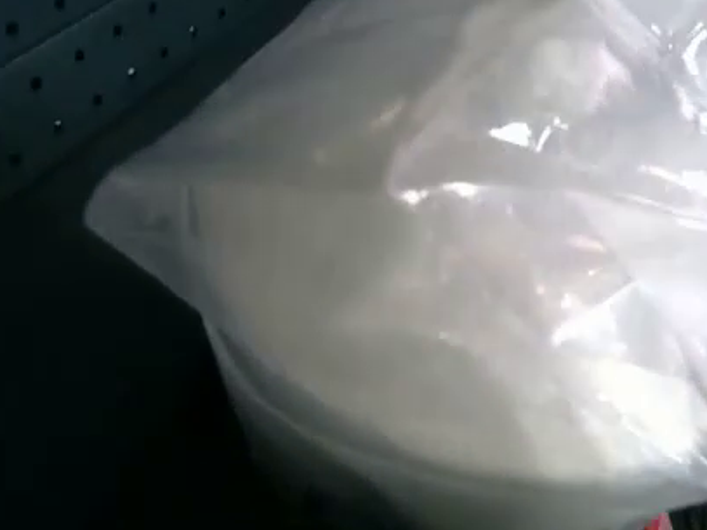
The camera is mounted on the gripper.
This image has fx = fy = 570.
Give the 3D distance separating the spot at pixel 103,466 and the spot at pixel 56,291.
Approx. 7.8 cm.
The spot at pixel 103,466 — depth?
Approx. 20.2 cm.
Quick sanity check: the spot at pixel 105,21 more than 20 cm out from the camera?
Yep.
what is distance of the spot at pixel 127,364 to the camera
Approx. 22.7 cm.
